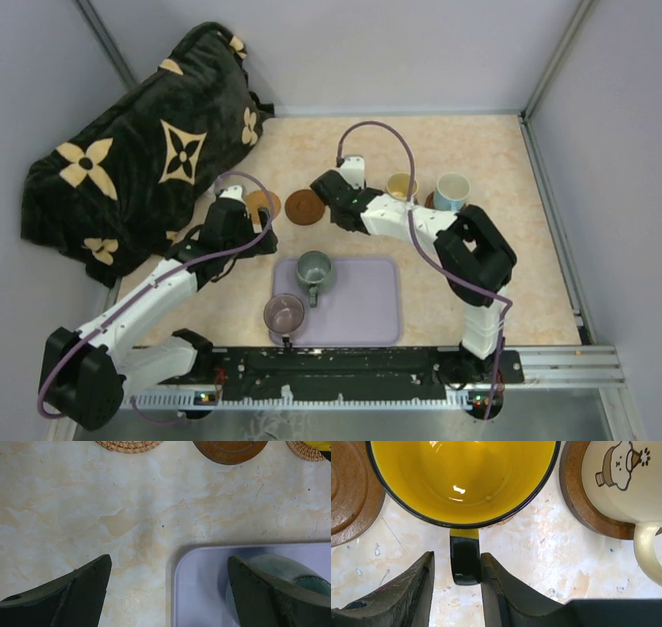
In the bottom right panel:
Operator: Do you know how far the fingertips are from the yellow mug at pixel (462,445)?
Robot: 8.1 cm
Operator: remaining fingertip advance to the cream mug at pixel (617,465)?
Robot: 4.0 cm
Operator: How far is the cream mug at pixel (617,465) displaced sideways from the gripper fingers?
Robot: right: 9.5 cm
